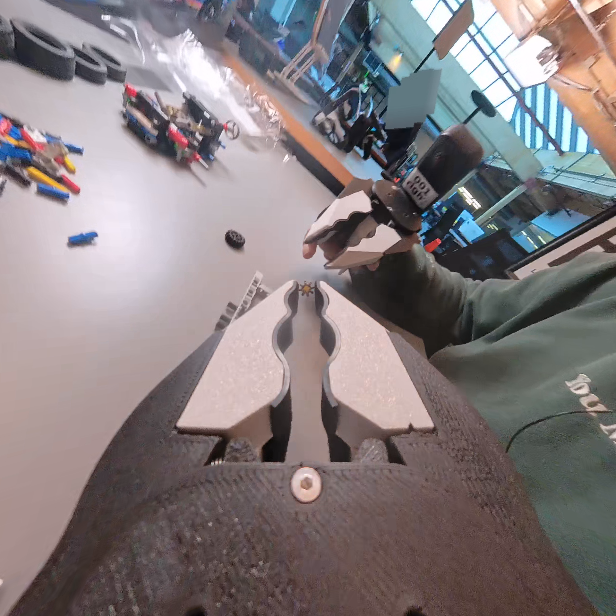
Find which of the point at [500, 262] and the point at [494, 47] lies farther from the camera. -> the point at [494, 47]
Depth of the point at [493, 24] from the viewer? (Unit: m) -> 4.27 meters
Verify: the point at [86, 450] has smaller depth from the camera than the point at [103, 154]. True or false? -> true
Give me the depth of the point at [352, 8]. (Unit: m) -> 4.72 meters
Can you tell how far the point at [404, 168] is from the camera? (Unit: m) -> 3.46 meters
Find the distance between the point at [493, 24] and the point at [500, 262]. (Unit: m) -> 5.91 meters
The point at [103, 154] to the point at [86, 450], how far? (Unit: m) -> 0.25 meters
